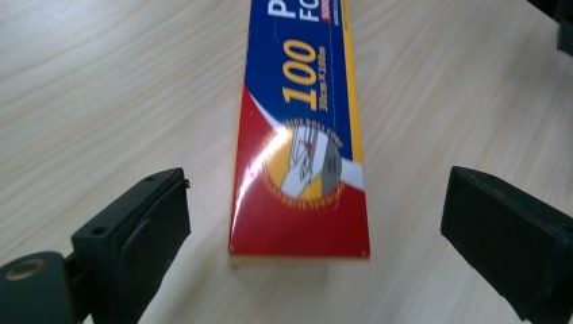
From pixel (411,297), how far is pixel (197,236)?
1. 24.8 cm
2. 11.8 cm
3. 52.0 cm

2. 11.8 cm

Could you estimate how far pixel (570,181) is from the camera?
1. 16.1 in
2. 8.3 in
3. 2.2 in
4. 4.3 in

2. 8.3 in

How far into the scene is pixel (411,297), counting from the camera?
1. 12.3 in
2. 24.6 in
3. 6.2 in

3. 6.2 in

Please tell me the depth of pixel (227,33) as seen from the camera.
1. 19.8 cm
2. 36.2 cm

1. 19.8 cm

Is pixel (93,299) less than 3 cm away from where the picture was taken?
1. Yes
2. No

2. No

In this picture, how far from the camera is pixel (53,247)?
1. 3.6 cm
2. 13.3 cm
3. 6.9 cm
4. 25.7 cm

2. 13.3 cm

